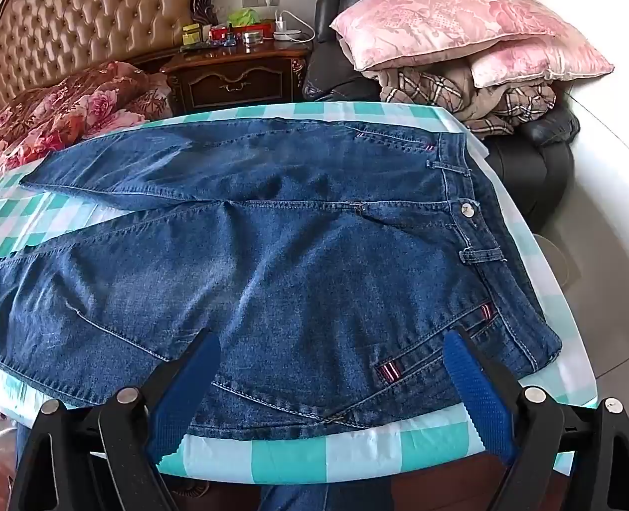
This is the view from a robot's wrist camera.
From the viewpoint of this photo, pixel [128, 85] is 93.6 cm away.
The distance from the waist button located at [468, 209] to the jeans located at [281, 244] is 21.0 cm.
Between pixel [523, 211] and the jeans located at [281, 244], the one closer to the camera is the jeans located at [281, 244].
The depth of the waist button located at [468, 209] is 31.5 cm.
